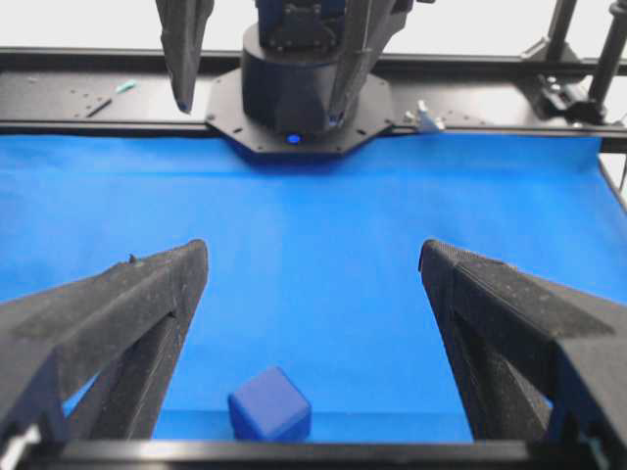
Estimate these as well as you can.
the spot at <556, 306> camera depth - 0.105 m
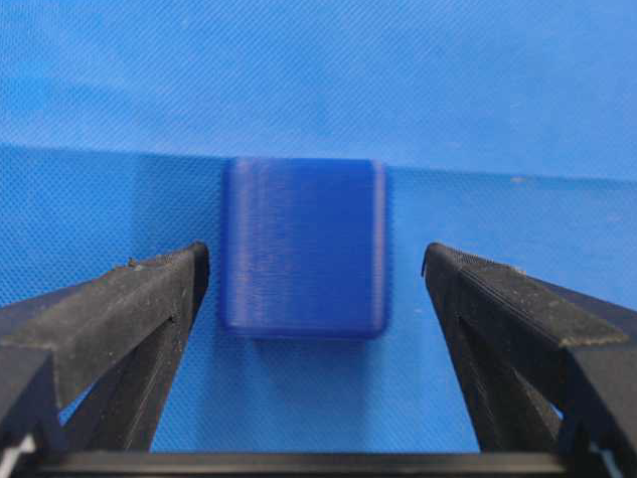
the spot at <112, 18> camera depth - 0.195 m
